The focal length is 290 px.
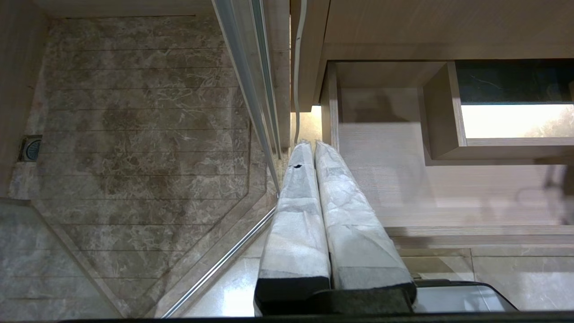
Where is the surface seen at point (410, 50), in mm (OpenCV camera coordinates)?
(240, -223, 547)

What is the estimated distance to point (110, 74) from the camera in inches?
42.02

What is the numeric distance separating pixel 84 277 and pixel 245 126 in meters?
0.676

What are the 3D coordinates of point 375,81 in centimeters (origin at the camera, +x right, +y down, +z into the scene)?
(22.6, -21.5, 72.3)

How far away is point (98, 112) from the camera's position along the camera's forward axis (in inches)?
40.45

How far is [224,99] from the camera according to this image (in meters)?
1.026

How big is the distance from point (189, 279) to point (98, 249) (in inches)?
12.23

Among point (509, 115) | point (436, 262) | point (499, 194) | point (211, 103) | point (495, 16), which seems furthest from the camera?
point (211, 103)

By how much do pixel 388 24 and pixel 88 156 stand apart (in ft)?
3.280

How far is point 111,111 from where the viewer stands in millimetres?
1027

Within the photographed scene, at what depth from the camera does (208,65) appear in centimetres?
105.8

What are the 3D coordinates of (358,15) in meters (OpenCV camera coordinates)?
(0.115, -0.237, 0.447)

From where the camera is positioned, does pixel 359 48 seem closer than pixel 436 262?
Yes

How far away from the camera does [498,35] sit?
0.493 m

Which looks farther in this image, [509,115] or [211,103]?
[211,103]

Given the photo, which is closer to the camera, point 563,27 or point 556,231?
point 563,27

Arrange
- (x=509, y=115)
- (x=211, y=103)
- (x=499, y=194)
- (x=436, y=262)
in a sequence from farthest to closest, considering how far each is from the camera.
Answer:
(x=211, y=103), (x=436, y=262), (x=509, y=115), (x=499, y=194)

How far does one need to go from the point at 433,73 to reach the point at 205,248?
792 mm

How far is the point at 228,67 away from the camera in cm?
105.1

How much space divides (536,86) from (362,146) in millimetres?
524

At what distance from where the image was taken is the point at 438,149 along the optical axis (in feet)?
2.222

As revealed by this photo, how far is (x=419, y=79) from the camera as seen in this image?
708 millimetres

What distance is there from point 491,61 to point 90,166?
4.179ft
